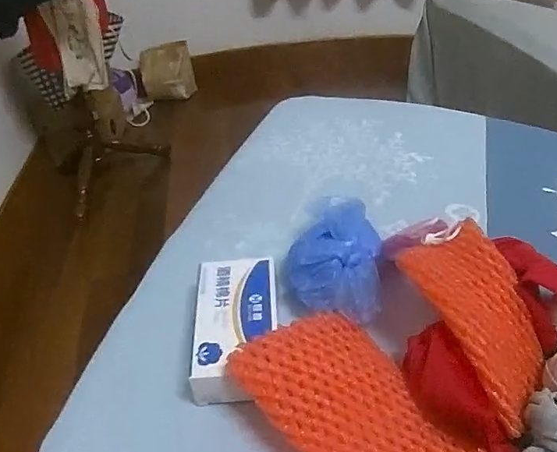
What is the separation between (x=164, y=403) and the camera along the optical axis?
0.292 meters

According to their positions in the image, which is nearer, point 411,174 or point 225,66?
point 411,174

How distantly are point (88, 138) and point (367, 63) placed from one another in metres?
1.367

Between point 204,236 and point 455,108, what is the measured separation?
1396 mm

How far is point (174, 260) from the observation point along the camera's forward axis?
405 millimetres

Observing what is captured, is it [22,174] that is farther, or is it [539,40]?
[22,174]

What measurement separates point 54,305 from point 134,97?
1.217 meters

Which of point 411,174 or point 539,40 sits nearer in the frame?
point 411,174

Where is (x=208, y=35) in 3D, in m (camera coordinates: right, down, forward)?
(-0.323, -0.910, 2.107)

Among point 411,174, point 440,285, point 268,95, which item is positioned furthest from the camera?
point 268,95

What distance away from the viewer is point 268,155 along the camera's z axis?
533mm

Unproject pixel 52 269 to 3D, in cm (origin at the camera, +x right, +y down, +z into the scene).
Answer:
(-64.2, 9.1, 125.9)

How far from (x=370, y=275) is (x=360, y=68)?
210.9 cm

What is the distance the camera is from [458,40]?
1475mm

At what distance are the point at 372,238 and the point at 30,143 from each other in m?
1.607

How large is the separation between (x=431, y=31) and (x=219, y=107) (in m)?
0.916

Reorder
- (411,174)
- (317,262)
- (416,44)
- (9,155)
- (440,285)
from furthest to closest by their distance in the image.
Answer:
(416,44), (9,155), (411,174), (317,262), (440,285)

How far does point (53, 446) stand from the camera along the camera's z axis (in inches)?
10.69

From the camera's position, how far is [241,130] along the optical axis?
5.957ft

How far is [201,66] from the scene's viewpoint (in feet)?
7.114

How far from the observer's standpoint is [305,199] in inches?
18.05

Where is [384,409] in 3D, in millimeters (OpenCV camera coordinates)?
(57, 98, 239)

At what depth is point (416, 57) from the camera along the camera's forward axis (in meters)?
1.735
